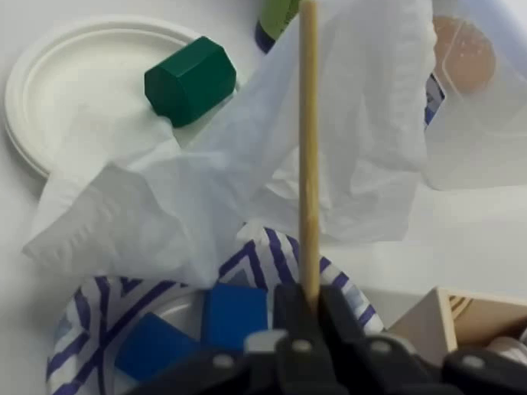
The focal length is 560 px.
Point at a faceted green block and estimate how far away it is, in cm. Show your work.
Position in the image: (189, 83)
Endpoints: (152, 108), (229, 58)
Size in the image = √((229 - 152)² + (108 - 58)²) = 92 px
Physical size ≈ 5.5 cm
Depth = focal length × physical size / size in the image = 560 × 5.5 / 92 = 33.5 cm
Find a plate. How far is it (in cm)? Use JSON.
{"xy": [78, 75], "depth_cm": 35.1}
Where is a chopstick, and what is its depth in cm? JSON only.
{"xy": [310, 151], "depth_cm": 16.5}
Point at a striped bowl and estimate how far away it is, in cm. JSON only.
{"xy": [66, 382], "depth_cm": 22.2}
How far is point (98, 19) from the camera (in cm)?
36.3
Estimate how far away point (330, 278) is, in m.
0.281
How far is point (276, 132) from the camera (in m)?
0.179
